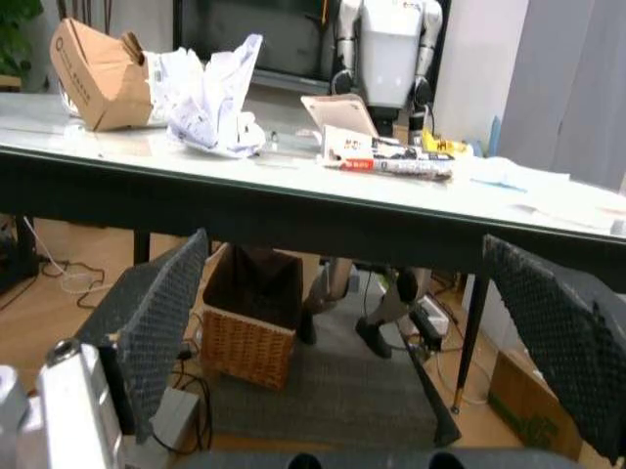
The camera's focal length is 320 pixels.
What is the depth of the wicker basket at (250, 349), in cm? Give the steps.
True size ≈ 28.8 cm
Edges: (203, 335), (288, 361)
Size in the image = √((288 - 203)² + (361 - 335)²) = 89 px
Distance from the camera = focal length · true size / size in the image = 320 · 28.8 / 89 = 103.6 cm
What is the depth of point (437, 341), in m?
1.449
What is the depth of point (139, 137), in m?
0.351
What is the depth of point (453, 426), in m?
1.141
